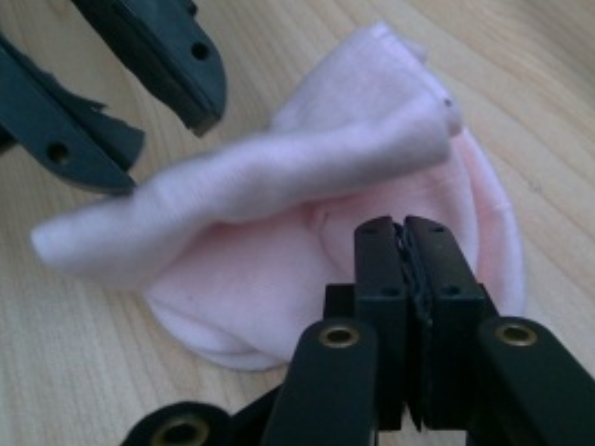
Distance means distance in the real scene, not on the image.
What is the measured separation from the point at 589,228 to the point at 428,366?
10.0 centimetres

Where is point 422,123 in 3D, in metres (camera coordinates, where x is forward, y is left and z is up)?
(0.077, -0.020, 0.016)

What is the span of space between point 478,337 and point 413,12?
0.154 metres

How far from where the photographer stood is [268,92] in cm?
16.3

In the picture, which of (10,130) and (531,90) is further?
(531,90)

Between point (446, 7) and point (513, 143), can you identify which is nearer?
point (513, 143)

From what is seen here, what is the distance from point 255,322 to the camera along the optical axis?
9.8cm

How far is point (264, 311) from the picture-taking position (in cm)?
9.7

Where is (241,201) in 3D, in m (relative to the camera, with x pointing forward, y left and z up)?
(0.089, 0.010, 0.004)

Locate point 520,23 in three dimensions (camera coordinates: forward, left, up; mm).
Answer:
(176, -85, 77)

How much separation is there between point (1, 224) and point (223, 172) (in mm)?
87

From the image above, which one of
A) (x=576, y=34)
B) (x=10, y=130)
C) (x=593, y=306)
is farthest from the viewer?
(x=576, y=34)

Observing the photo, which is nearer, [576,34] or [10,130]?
[10,130]

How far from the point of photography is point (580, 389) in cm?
5.0

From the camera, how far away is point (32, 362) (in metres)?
0.126

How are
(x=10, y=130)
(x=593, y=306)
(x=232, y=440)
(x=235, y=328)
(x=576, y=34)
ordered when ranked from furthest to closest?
(x=576, y=34) → (x=593, y=306) → (x=235, y=328) → (x=10, y=130) → (x=232, y=440)

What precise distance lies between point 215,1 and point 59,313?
122mm

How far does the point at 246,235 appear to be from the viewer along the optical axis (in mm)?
105

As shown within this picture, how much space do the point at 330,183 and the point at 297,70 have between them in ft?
0.321

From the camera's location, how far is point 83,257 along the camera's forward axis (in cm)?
9.8

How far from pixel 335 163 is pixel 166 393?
75 millimetres

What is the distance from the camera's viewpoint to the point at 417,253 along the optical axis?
0.077 metres

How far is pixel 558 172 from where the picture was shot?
0.475 feet
